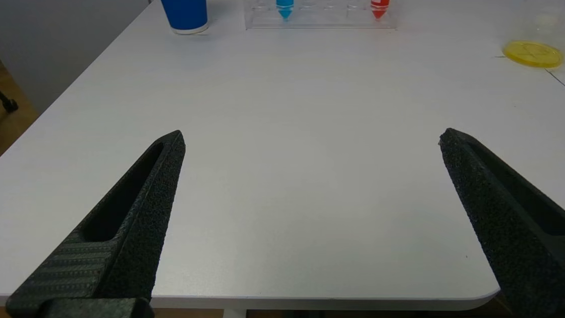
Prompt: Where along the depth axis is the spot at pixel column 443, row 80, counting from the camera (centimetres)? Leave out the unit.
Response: 39.5

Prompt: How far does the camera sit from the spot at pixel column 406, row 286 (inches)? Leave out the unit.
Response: 8.4

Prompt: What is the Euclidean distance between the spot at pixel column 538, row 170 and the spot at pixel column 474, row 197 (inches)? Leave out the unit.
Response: 9.9

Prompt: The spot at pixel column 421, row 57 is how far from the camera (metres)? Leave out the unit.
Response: 0.439

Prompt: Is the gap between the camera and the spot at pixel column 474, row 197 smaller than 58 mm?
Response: No

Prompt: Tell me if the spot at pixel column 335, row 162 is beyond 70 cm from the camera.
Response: No

